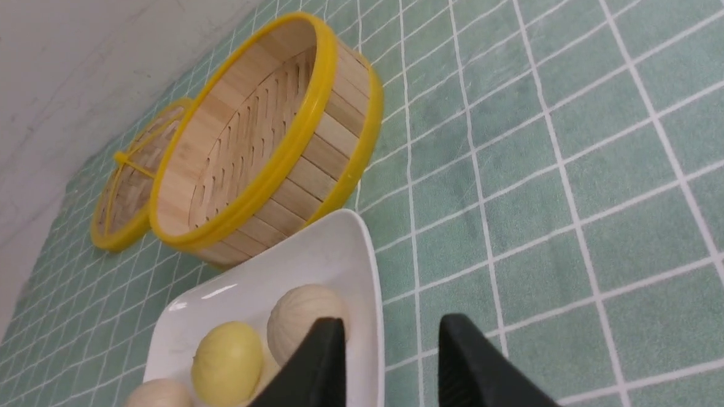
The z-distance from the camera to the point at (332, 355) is 97 mm.
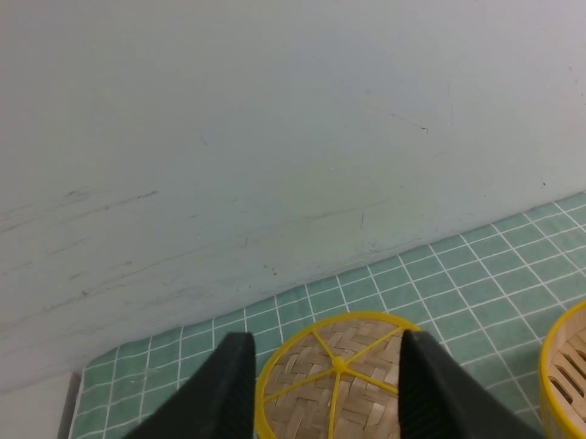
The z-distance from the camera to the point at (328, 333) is 694 mm.
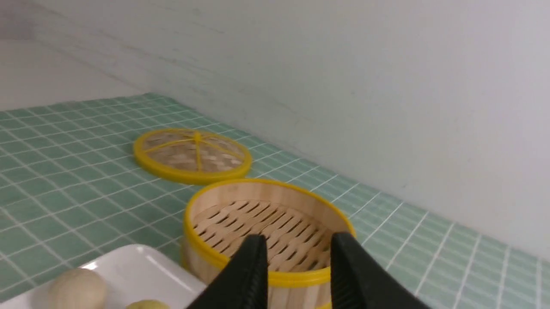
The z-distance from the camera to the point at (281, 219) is 583 mm.
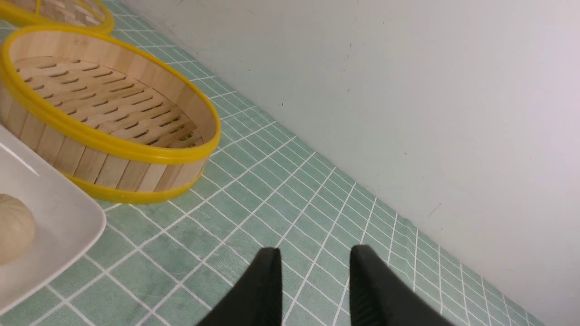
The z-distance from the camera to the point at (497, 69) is 647 mm.
